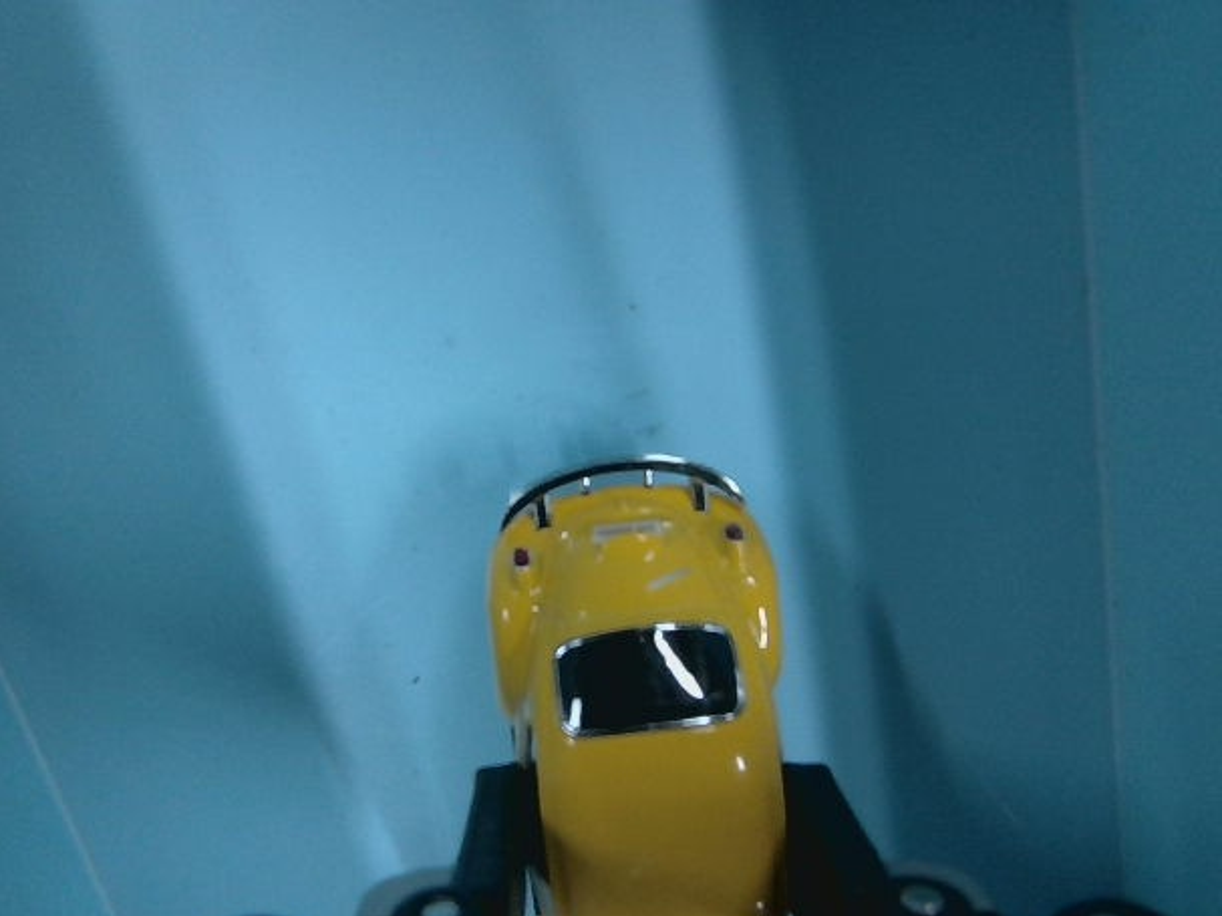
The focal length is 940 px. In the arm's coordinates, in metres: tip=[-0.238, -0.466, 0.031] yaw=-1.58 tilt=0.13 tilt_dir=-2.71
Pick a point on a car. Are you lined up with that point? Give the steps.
Car: at (639, 743)
Going straight down, the gripper lands at: (650, 820)
Error right in the picture ≈ -0.004 m
Error up in the picture ≈ 0.026 m
Picture right, in the arm's axes = (cos(yaw), sin(yaw)) = (cos(-1.58), sin(-1.58)) = (-0.009, -1.000)
Picture up, in the arm's axes = (-sin(yaw), cos(yaw)) = (1.000, -0.009)
Move = error right × picture right + error up × picture up = -0.004 × (-0.009, -1.000) + 0.026 × (1.000, -0.009) = (0.026, 0.004) m
Goal = tip + move = (-0.238, -0.466) + (0.026, 0.004) = (-0.212, -0.462) m
Distance to move = √(0.026² + 0.004²) = 0.026 m
Lined up (within 0.02 m)? 0.026 ≥ 0.02, so no
